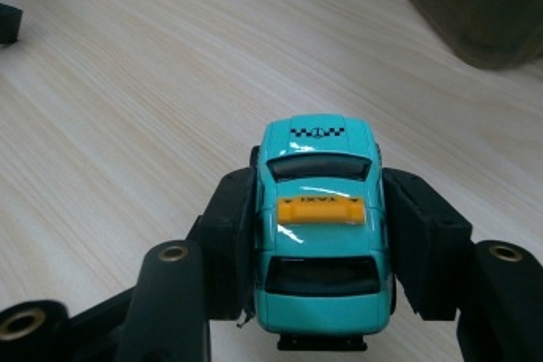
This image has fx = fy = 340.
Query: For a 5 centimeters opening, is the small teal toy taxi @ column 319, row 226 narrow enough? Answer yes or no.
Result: Yes
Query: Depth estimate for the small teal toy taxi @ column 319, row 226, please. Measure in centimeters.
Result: Approximately 8.1 centimeters
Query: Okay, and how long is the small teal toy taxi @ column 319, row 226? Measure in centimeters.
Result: Approximately 5.7 centimeters
